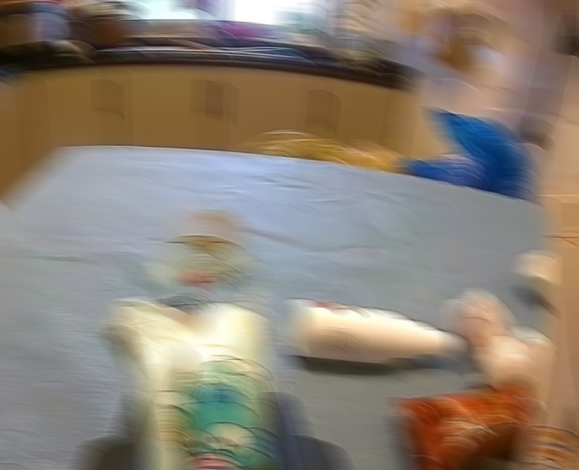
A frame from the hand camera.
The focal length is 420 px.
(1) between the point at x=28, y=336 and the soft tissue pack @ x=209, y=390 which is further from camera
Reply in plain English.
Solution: Between the point at x=28, y=336 and the soft tissue pack @ x=209, y=390, the object deeper in the scene is the point at x=28, y=336.
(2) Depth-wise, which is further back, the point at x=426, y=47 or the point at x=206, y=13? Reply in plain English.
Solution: Given the point at x=426, y=47 and the point at x=206, y=13, the farther one from the lens is the point at x=206, y=13.
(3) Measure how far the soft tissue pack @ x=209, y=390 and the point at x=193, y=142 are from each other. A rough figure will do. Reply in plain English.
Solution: distance from the soft tissue pack @ x=209, y=390 to the point at x=193, y=142 is roughly 5 ft
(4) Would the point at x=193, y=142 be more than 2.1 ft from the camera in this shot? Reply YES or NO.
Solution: YES.
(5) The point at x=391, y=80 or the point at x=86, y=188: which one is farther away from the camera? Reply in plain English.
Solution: Between the point at x=391, y=80 and the point at x=86, y=188, the greater distance from the camera belongs to the point at x=391, y=80.
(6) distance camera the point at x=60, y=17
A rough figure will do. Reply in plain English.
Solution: Along the camera's viewing axis, the point at x=60, y=17 is 5 ft out.
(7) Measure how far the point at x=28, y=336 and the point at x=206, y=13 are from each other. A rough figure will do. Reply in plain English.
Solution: The straight-line distance between the point at x=28, y=336 and the point at x=206, y=13 is 6 ft.
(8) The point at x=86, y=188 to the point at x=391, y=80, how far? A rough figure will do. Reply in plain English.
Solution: Measured point to point, the point at x=86, y=188 and the point at x=391, y=80 are 5 ft apart.
